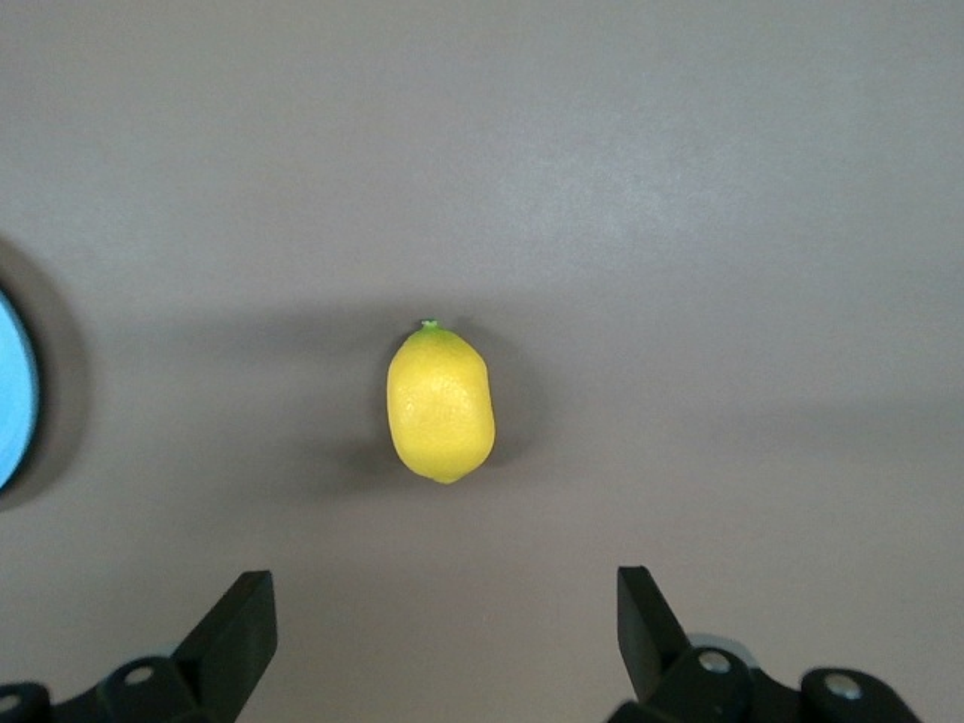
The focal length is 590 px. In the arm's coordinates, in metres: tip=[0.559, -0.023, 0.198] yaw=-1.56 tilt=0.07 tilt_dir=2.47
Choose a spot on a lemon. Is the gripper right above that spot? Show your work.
Lemon: at (440, 402)
Going straight down, the gripper lands at: (475, 427)
Offset right in the image ≈ -0.018 m
Offset up in the image ≈ 0.014 m
Image right, in the arm's axes = (cos(yaw), sin(yaw)) = (cos(-1.56), sin(-1.56)) = (0.011, -1.000)
Image up, in the arm's axes = (-sin(yaw), cos(yaw)) = (1.000, 0.011)
Move = offset right * image right + offset up * image up = -0.018 * (0.011, -1.000) + 0.014 * (1.000, 0.011) = (0.014, 0.018) m
Target = tip + move = (0.559, -0.023) + (0.014, 0.018) = (0.573, -0.005) m
Distance to move = sqrt(0.014^2 + 0.018^2) = 0.023 m
Lined up (within 0.02 m)? 0.023 >= 0.02, so no
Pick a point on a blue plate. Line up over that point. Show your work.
Blue plate: at (18, 362)
Going straight down, the gripper lands at: (475, 427)
Offset right in the image ≈ -0.279 m
Offset up in the image ≈ 0.032 m
Image right, in the arm's axes = (cos(yaw), sin(yaw)) = (cos(-1.56), sin(-1.56)) = (0.011, -1.000)
Image up, in the arm's axes = (-sin(yaw), cos(yaw)) = (1.000, 0.011)
Move = offset right * image right + offset up * image up = -0.279 * (0.011, -1.000) + 0.032 * (1.000, 0.011) = (0.029, 0.279) m
Target = tip + move = (0.559, -0.023) + (0.029, 0.279) = (0.588, 0.256) m
Distance to move = sqrt(0.029^2 + 0.279^2) = 0.281 m
Lined up before the move (within 0.02 m)? 0.281 >= 0.02, so no
